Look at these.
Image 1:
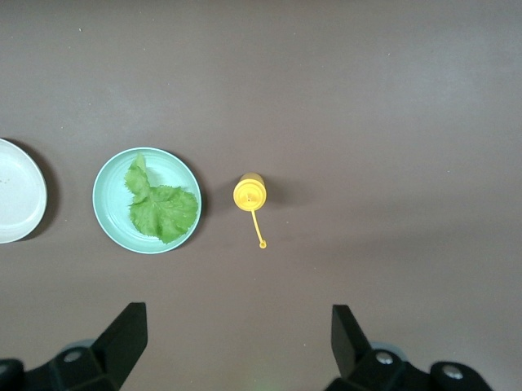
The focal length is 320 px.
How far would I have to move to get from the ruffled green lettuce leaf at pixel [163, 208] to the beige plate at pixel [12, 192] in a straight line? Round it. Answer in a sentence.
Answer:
The vector from the ruffled green lettuce leaf at pixel [163, 208] to the beige plate at pixel [12, 192] has a length of 11 inches.
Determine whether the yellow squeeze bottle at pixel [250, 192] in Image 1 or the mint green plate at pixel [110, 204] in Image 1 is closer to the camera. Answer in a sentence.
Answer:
Between the mint green plate at pixel [110, 204] in Image 1 and the yellow squeeze bottle at pixel [250, 192] in Image 1, the nearer to the camera turns out to be the yellow squeeze bottle.
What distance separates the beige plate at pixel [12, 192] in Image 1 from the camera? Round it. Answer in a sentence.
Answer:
Along the camera's viewing axis, the beige plate at pixel [12, 192] in Image 1 is 23 inches out.
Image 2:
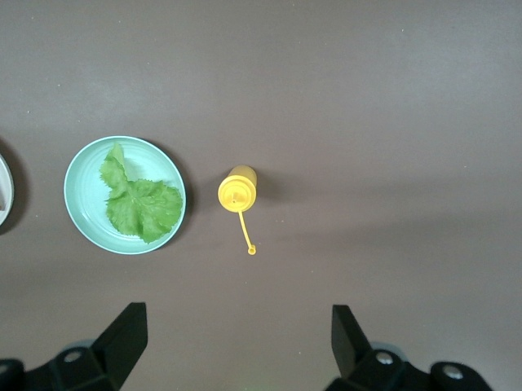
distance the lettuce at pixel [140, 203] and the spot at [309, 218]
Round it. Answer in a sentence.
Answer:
The lettuce at pixel [140, 203] and the spot at [309, 218] are 11 inches apart.
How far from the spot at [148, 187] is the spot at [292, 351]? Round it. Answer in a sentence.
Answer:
Between the spot at [292, 351] and the spot at [148, 187], the distance is 16 inches.
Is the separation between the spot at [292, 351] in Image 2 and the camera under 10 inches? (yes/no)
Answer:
No.
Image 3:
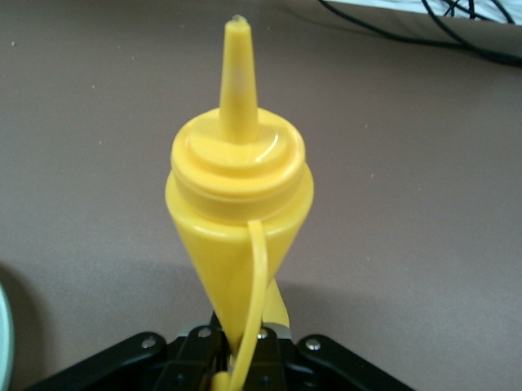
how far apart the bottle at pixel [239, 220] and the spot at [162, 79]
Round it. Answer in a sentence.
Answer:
The vector from the bottle at pixel [239, 220] to the spot at [162, 79] has a length of 10 inches.
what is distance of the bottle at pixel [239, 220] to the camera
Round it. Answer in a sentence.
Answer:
Relative to the camera, the bottle at pixel [239, 220] sits at a depth of 4 inches.
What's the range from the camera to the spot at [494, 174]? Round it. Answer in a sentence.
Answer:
In camera coordinates, the spot at [494, 174] has a depth of 11 inches.
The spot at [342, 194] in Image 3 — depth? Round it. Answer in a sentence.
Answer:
The distance from the camera to the spot at [342, 194] in Image 3 comes out to 10 inches.
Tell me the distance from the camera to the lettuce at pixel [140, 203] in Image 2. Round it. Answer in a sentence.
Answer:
The estimated depth of the lettuce at pixel [140, 203] in Image 2 from the camera is 21 inches.
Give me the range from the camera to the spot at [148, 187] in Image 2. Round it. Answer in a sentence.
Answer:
The scene depth at the spot at [148, 187] in Image 2 is 20 inches.
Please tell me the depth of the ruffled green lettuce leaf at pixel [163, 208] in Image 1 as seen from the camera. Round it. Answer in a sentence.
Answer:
The distance from the camera to the ruffled green lettuce leaf at pixel [163, 208] in Image 1 comes out to 23 inches.
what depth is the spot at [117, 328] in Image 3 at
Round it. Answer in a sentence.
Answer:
The spot at [117, 328] in Image 3 sits 8 inches from the camera.
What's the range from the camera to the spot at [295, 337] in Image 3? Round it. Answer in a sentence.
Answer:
The estimated depth of the spot at [295, 337] in Image 3 from the camera is 8 inches.
